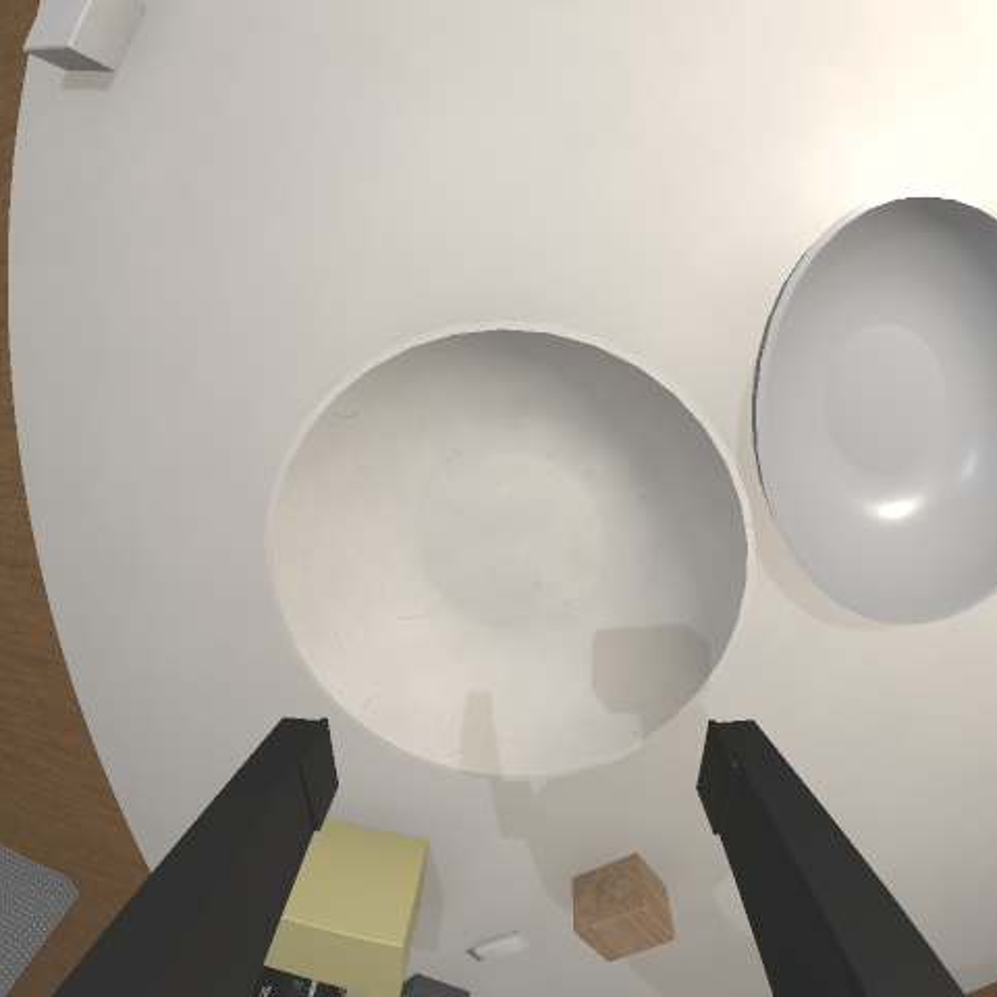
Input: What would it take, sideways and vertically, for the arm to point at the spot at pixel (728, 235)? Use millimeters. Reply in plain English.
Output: To point right at the spot at pixel (728, 235), I need to shift 85 millimeters to the right and 127 millimeters up.
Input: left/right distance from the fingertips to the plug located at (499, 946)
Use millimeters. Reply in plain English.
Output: The arm's lateral step to align the jaws with the plug located at (499, 946) is 8 millimeters to the left.
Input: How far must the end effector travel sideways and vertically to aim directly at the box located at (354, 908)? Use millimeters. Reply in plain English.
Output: Depth aside, aligning with the box located at (354, 908) needs a move of 80 millimeters to the left and 187 millimeters down.
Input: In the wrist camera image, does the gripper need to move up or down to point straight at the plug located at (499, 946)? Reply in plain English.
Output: To point right at the plug located at (499, 946), the image-frame shift for the gripper is down.
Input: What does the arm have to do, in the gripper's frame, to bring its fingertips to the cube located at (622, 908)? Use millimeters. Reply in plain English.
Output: For the jaws to reach the cube located at (622, 908), they need to travel 59 millimeters to the right, 203 millimeters down and 126 millimeters forward.
